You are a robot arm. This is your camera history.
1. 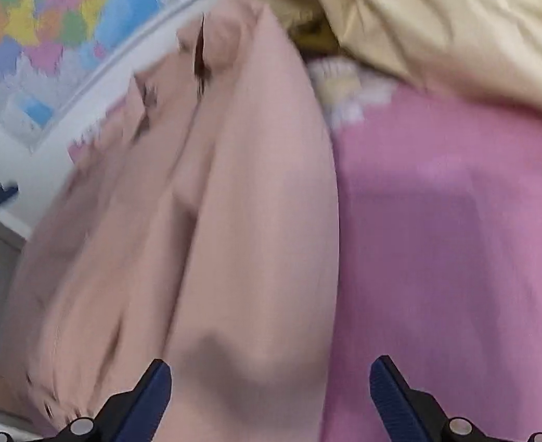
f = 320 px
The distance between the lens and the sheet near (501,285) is 105mm.
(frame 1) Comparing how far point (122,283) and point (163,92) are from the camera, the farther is point (163,92).
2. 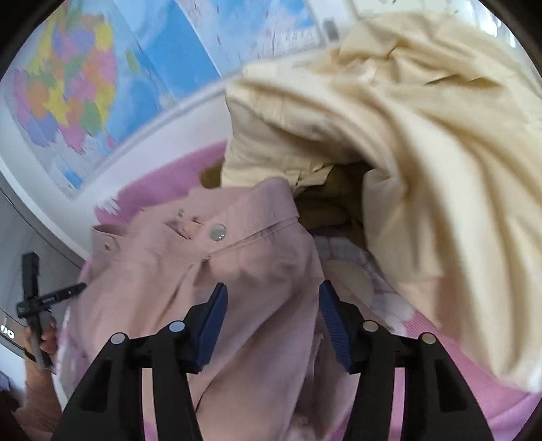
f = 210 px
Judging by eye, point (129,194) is 427mm from the camera.
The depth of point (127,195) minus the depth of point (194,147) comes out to 111mm.
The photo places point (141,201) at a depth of 427mm.
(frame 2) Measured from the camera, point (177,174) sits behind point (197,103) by 95mm.
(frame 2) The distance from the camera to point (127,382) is 36mm.
